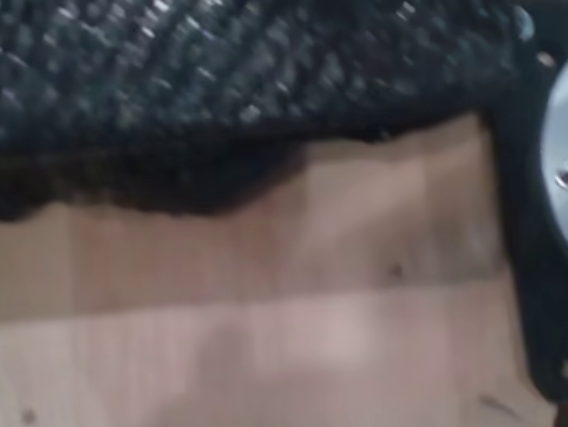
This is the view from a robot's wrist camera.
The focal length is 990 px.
Estimate the camera's range to pixel (336, 198). Measure in mm.

347 mm

I'm trying to figure out if pixel (359, 60) or pixel (380, 317) is closer to the camera. Which?

Pixel (359, 60)

Which is closer to where the photo was taken from, pixel (107, 163) or pixel (426, 96)?

Pixel (426, 96)

How far is pixel (30, 17) from where the picture was taken, in mm?

252 mm

Camera distance of pixel (505, 182), in mm?

346 mm

